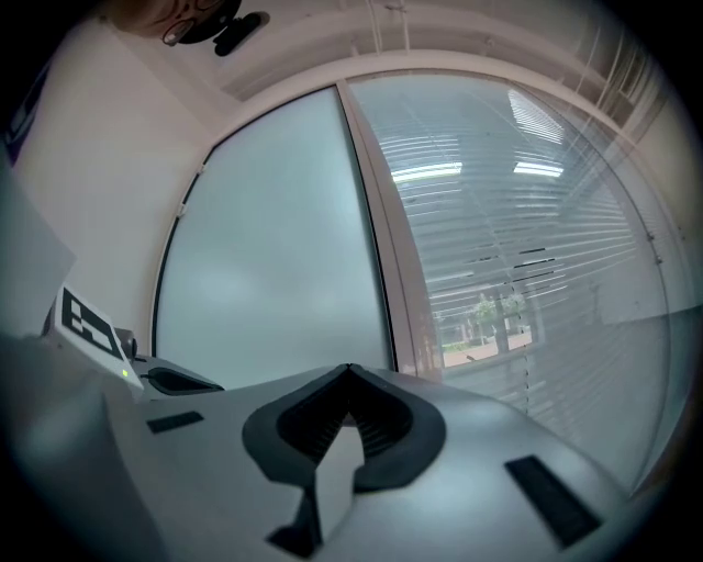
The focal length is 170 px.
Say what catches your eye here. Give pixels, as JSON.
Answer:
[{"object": "fixed glass panel", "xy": [517, 253]}]

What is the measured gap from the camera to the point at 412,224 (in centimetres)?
27.9

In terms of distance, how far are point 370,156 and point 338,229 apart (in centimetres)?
21.2

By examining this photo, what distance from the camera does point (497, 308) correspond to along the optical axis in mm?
211

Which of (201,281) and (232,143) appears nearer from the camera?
(201,281)

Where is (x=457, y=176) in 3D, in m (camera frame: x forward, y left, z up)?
(0.284, -0.225, 0.223)

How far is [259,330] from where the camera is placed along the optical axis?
30.8 cm

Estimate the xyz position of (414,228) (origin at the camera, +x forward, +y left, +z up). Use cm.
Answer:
(27.6, -11.2, 9.2)

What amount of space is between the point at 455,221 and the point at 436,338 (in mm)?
207

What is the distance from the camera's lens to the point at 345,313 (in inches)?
10.91

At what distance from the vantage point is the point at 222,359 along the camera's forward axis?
31.4cm

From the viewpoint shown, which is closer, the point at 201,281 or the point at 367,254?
the point at 367,254

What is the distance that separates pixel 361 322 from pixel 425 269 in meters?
0.134

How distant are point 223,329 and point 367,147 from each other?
57.7 centimetres

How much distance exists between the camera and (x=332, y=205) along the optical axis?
342 millimetres

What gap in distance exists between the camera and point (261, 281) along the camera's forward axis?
33.7cm

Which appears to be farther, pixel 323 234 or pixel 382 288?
pixel 323 234

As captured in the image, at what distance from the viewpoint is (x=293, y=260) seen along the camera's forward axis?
1.081 feet
